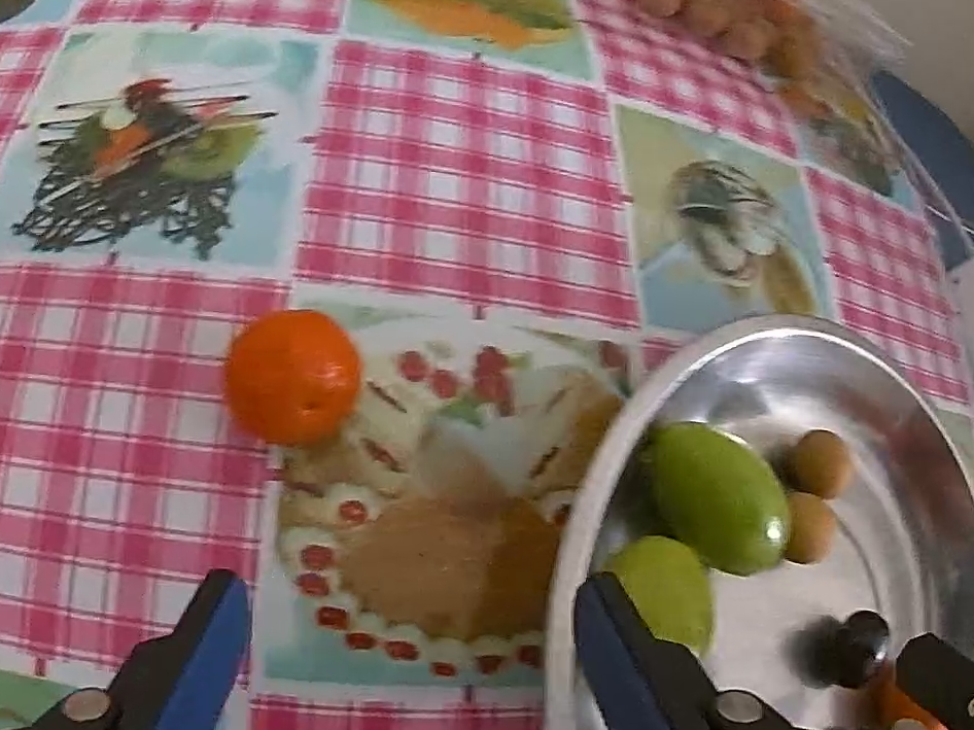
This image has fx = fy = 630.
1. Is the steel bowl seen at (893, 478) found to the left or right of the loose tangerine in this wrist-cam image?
Right
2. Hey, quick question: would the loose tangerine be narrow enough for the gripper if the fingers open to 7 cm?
Yes
